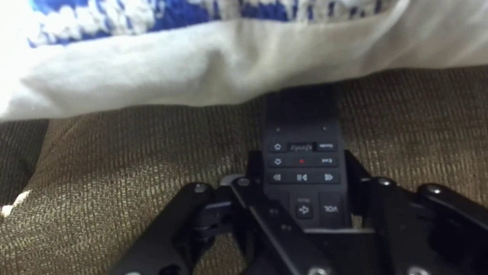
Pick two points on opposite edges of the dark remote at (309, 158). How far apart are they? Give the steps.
True span ≈ 4.1 cm
Edge pixels: (264, 161), (344, 156)
Apparent span = sqrt((344 - 264)^2 + (161 - 156)^2) = 80 px
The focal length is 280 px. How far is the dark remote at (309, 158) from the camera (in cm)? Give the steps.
Distance from the camera = focal length * true span / apparent span = 280 * 4.1 / 80 = 14.3 cm
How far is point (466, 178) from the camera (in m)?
0.183
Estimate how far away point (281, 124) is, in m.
0.155
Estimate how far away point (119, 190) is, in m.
0.190
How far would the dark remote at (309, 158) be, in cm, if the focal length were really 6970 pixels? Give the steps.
Distance from the camera = focal length * true span / apparent span = 6970 * 4.1 / 80 = 357.2 cm
